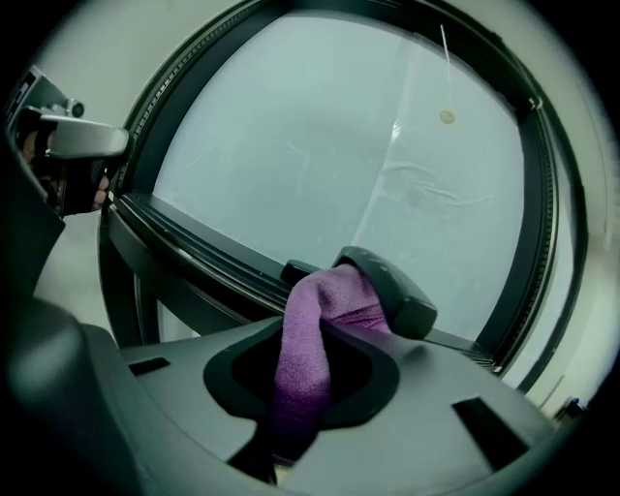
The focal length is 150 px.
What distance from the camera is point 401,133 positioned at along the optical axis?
0.533 feet

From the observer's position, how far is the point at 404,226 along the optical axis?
0.18 meters

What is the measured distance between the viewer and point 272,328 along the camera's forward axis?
8.3cm

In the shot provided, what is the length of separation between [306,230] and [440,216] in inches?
7.83

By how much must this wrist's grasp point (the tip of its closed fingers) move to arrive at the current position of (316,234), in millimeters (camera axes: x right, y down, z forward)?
(14, -70, 85)

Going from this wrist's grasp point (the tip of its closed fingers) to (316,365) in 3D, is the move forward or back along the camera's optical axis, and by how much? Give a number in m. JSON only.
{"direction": "back", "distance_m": 0.034}

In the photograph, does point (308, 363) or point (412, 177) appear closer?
point (308, 363)

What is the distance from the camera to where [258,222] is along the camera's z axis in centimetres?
19.4

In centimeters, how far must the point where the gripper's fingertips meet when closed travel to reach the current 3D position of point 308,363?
3.7

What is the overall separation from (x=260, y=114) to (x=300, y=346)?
0.29m

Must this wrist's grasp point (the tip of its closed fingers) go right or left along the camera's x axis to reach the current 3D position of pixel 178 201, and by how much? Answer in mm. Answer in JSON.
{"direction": "left", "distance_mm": 225}

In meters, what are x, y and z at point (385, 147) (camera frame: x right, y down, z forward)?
(0.104, -0.140, 0.169)

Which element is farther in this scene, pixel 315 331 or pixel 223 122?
pixel 223 122

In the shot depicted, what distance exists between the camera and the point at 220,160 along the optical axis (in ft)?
0.61

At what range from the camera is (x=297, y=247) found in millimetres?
195

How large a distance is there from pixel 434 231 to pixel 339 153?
0.17m

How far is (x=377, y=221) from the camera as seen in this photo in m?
0.18

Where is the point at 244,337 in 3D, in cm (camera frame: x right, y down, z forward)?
(-3.7, 5.0, 7.0)

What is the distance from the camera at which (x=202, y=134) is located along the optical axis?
184 millimetres

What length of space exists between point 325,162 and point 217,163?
166 mm

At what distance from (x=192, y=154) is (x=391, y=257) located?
0.36 m

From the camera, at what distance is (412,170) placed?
16.9cm

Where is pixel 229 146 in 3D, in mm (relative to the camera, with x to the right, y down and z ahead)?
(-127, -157, 184)

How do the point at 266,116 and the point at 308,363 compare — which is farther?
the point at 266,116

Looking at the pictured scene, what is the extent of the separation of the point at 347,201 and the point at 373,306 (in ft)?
0.43
